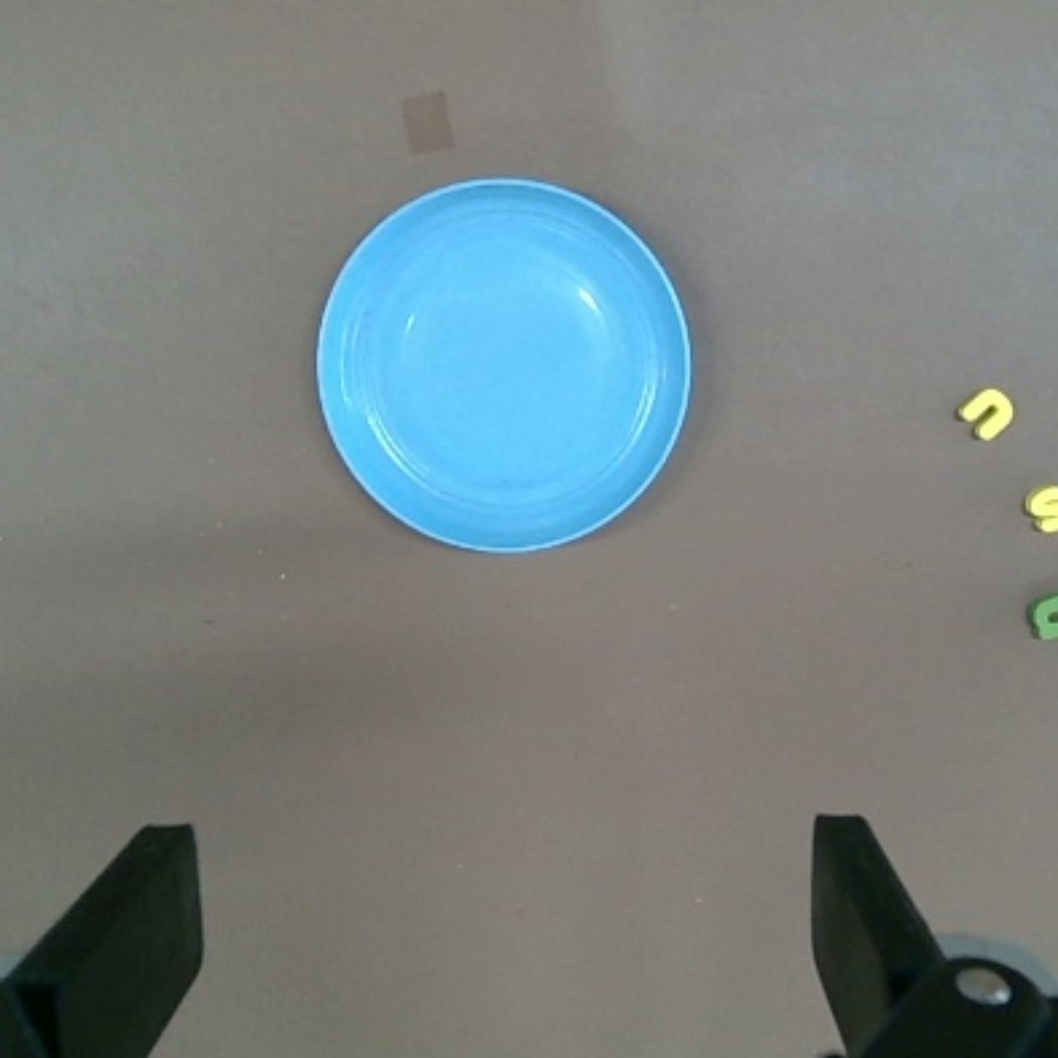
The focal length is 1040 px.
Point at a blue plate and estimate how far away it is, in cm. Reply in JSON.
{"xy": [508, 366], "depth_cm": 57.0}
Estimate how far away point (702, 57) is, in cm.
55.4
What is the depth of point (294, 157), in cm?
56.2
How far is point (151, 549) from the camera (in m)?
0.593
